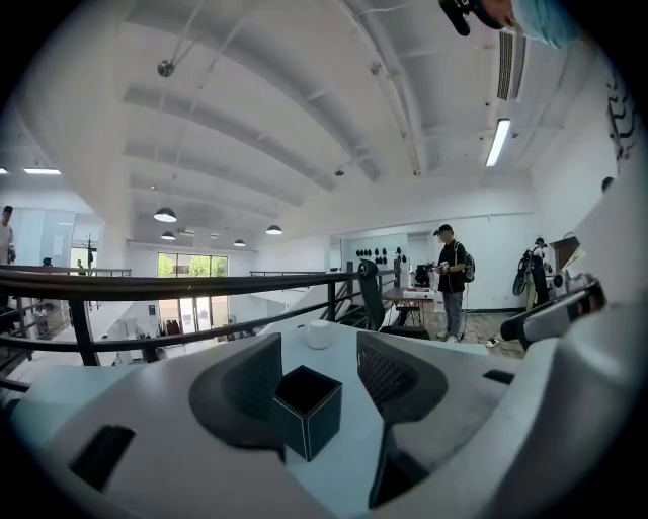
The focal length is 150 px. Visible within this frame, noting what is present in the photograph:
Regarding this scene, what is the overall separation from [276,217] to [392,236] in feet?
16.768

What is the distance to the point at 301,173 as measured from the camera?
13.281 feet

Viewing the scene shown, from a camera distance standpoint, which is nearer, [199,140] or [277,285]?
[277,285]

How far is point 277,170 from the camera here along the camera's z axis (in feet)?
13.386

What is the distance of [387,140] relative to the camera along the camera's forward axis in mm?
2800

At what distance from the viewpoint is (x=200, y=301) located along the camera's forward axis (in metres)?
6.190

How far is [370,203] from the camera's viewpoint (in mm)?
4523

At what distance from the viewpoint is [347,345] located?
1.911 feet

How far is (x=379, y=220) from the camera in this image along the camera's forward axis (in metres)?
4.355

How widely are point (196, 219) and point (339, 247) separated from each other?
606.8cm

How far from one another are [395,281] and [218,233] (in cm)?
682.8

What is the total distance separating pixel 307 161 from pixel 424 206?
3.419 metres

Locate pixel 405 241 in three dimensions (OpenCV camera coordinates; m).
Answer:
(3.131, -0.646, 5.467)

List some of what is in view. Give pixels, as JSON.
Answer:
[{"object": "strip light", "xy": [495, 141]}, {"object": "backpack", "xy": [469, 264]}]

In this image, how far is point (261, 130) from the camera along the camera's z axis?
2600mm

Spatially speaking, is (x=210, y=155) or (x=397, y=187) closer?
(x=210, y=155)

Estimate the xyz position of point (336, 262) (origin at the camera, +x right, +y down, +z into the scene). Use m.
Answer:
(0.544, 0.149, 6.523)

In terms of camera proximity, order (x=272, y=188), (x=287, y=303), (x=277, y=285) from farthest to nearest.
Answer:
(x=287, y=303), (x=272, y=188), (x=277, y=285)
